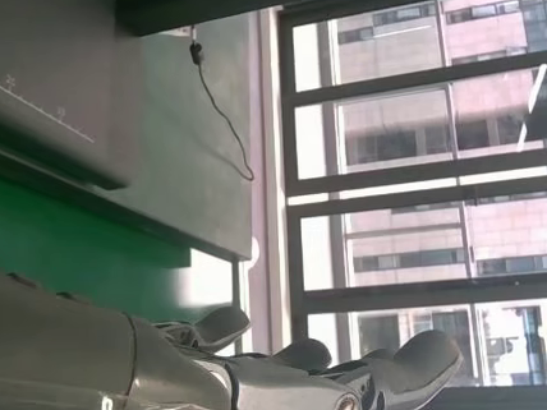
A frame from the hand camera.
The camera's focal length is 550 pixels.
### Where along the depth axis is the surface at 154,4, counting from the camera? Use a full sentence.
The surface at 154,4 is at a depth of 0.47 m.

### The surface at 422,256 is how far from the surface at 384,206? Use a full sentence.
The distance separating the surface at 384,206 and the surface at 422,256 is roughly 0.30 m.

### Is the surface at 422,256 more distant from the camera than 1.1 m? Write 1 for yes and 0 for no.
1

### what depth is the surface at 358,282 at
Use a full sentence.
The range from the camera to the surface at 358,282 is 2.59 m.

### What's farther from the viewpoint: the surface at 384,206 or the surface at 123,4? Use a full sentence.
As for the surface at 384,206 and the surface at 123,4, the farther away is the surface at 384,206.

### Find the depth of the surface at 417,272. Use a full sentence.
The picture puts the surface at 417,272 at a depth of 2.49 m.

### How far does the surface at 376,286 lie from the point of view of this shot? Use a full sentence.
The distance between the lens and the surface at 376,286 is 2.55 m.

### What is the direct line distance between the surface at 154,4 and the surface at 376,286? Use a full sentence.
From the surface at 154,4 to the surface at 376,286 it is 2.23 m.

